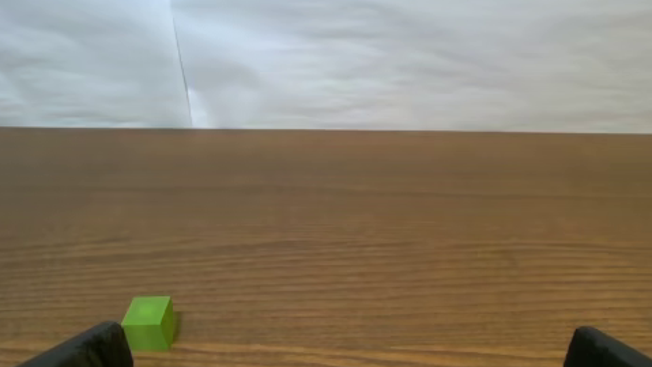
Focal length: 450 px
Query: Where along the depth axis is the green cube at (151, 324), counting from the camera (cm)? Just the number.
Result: 29.1
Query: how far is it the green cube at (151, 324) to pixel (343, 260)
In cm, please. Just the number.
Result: 16.1
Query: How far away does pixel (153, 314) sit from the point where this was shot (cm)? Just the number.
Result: 29.9
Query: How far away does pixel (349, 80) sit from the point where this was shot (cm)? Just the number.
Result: 59.4
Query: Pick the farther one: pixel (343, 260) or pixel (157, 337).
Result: pixel (343, 260)
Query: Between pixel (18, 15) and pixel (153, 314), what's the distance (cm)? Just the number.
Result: 49.3
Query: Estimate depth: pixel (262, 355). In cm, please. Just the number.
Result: 29.8
